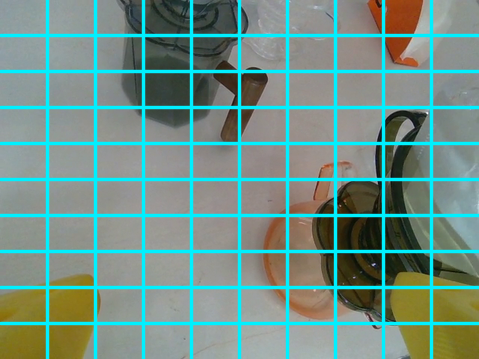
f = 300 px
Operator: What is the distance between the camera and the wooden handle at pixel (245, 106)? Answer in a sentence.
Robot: The distance between the camera and the wooden handle at pixel (245, 106) comes out to 23.9 cm.
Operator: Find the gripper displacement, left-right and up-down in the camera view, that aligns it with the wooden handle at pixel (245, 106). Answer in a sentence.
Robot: The sideways and vertical offset from the gripper's axis to the wooden handle at pixel (245, 106) is 0.1 cm to the right and 2.2 cm up.
